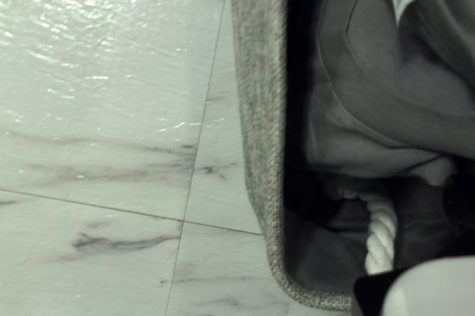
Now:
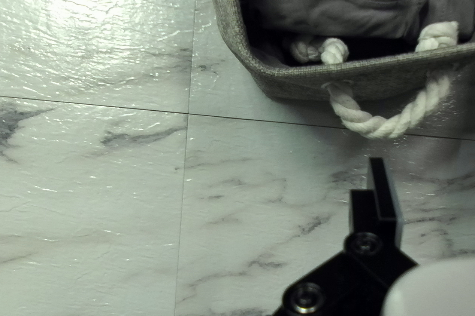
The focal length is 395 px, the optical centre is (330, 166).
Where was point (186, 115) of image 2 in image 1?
[181, 223]
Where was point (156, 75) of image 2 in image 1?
[149, 173]
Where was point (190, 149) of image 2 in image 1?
[182, 261]
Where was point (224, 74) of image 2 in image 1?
[232, 180]
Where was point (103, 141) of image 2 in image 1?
[75, 244]
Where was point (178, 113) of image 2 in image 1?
[171, 220]
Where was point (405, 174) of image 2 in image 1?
hidden
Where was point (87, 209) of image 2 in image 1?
out of view
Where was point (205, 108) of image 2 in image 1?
[205, 216]
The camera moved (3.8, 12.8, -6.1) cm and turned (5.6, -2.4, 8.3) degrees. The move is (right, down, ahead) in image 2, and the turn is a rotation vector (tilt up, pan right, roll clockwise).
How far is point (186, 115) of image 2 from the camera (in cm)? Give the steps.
In image 1: (181, 223)
Lens distortion: small
Corrected for the turn = (181, 223) rotated by (-5.6, 2.4, -8.3) degrees = (209, 282)
Parallax in y = 282 - 115 = 167 px
Pixels from centre = 282 - 166 = 116 px
Depth = (focal length * move down - pixels from centre * move ahead) / parallax = (395 * 12.8 - 116 * (-6.1)) / 167 = (5056 - (-707.6)) / 167 = 5763.6 / 167 = 34.5 cm
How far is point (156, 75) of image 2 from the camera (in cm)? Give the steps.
In image 1: (149, 173)
Lens distortion: small
Corrected for the turn = (149, 173) rotated by (-5.6, 2.4, -8.3) degrees = (173, 236)
Parallax in y = 236 - 75 = 161 px
Pixels from centre = 236 - 166 = 70 px
Depth = (focal length * move down - pixels from centre * move ahead) / parallax = (395 * 12.8 - 70 * (-6.1)) / 161 = (5056 - (-427)) / 161 = 5483 / 161 = 34.1 cm
